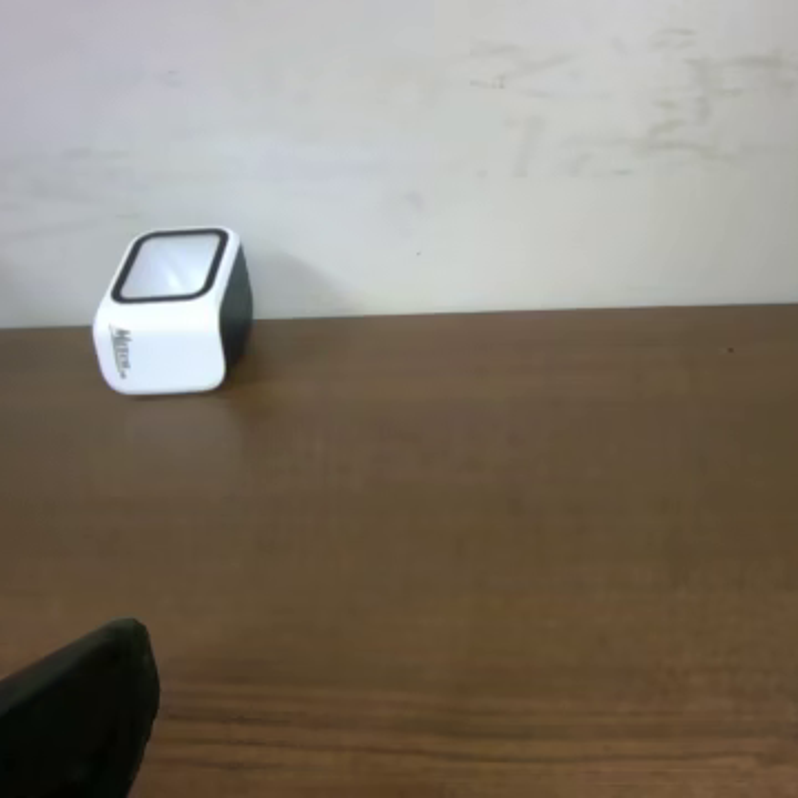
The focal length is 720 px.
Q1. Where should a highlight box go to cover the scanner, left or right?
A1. Left.

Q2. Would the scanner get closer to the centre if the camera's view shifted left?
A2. Yes.

